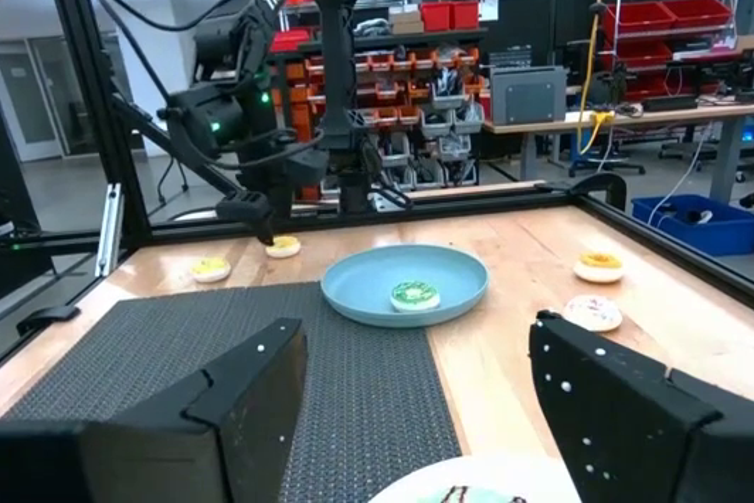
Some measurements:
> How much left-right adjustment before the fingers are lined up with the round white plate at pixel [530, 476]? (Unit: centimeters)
I'd say 7 centimeters to the right.
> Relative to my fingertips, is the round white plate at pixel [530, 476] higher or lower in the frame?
In the frame, the round white plate at pixel [530, 476] appears lower than the fingertips.
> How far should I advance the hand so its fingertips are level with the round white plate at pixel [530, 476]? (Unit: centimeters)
Roughly 10 centimeters ahead of the tips.
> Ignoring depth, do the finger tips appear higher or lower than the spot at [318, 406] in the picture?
In the picture, the finger tips appear higher than the spot at [318, 406].
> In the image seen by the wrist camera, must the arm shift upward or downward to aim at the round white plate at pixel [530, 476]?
Shift down.
